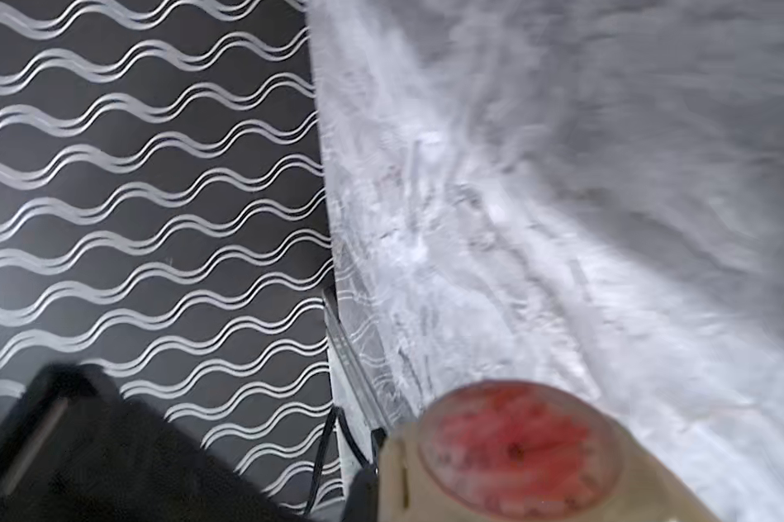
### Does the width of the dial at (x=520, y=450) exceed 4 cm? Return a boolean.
false

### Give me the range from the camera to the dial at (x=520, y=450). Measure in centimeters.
roughly 7.8 cm

